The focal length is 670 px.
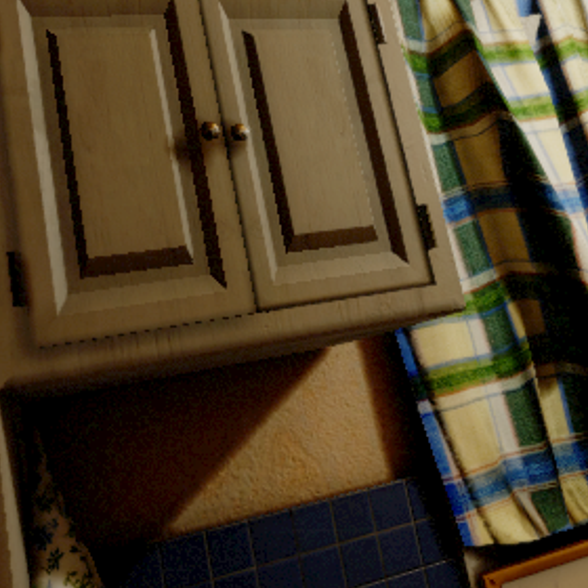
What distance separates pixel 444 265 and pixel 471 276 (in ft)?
1.95

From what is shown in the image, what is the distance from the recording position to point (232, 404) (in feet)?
4.34

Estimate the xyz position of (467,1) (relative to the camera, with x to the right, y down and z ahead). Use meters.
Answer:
(0.41, -0.71, 1.59)

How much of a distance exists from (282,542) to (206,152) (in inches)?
30.6

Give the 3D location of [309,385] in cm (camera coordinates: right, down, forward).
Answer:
(3, 18, 138)

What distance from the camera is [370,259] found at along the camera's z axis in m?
0.93

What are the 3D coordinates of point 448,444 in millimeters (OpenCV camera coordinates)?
(301, 291, 1376)

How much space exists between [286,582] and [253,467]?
210 mm

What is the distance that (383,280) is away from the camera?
92cm

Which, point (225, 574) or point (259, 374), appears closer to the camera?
point (225, 574)

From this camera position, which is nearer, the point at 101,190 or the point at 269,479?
the point at 101,190

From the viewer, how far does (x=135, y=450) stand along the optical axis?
1.25 m

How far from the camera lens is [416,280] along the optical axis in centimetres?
93

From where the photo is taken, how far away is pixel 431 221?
95cm

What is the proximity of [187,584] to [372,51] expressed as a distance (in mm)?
950

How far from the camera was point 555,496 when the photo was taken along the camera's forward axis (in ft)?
4.71

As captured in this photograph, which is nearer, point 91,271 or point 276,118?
point 91,271

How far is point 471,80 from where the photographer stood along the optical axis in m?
1.53

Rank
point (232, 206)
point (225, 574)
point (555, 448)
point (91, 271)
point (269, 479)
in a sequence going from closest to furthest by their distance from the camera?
point (91, 271), point (232, 206), point (225, 574), point (269, 479), point (555, 448)

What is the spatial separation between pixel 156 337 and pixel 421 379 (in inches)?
28.7

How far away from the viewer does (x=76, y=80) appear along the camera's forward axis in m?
0.81

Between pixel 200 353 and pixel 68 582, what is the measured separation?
39 centimetres

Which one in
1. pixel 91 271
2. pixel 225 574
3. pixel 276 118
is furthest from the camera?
pixel 225 574
